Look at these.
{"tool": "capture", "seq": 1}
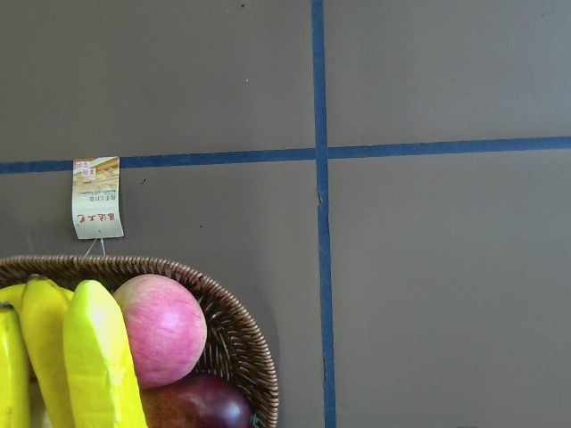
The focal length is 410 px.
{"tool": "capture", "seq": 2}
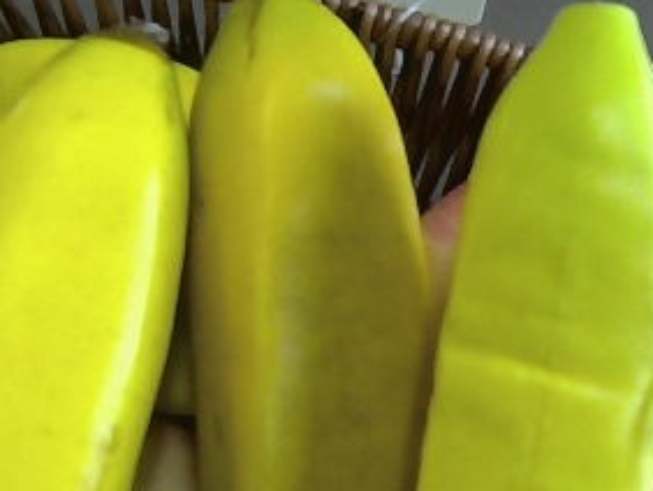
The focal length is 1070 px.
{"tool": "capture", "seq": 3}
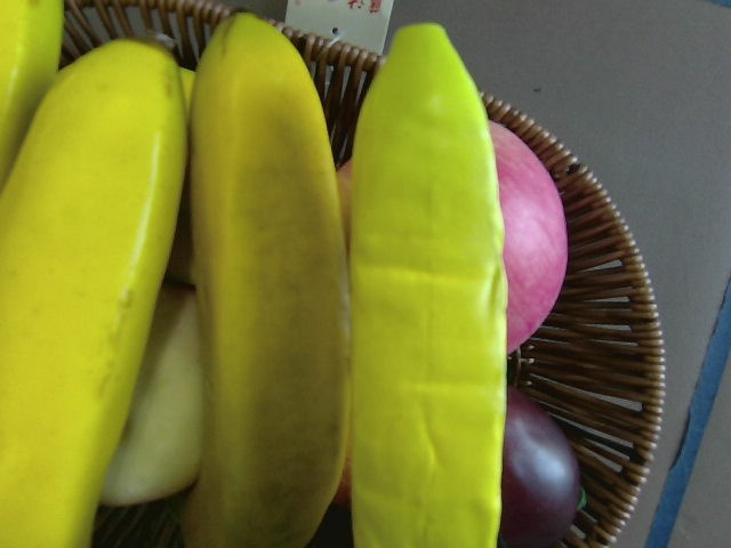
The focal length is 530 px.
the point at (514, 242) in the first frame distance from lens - 35 centimetres
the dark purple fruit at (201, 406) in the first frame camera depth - 31 centimetres
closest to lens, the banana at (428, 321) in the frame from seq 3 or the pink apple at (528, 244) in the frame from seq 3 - the banana
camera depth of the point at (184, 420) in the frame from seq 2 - 19 centimetres
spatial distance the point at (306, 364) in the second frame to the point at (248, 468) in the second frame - 2 centimetres
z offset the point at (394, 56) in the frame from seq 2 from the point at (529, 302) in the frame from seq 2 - 8 centimetres
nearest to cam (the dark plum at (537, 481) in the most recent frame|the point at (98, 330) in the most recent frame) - the point at (98, 330) in the most recent frame
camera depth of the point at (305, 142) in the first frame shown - 36 centimetres
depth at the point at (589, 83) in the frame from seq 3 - 23 centimetres
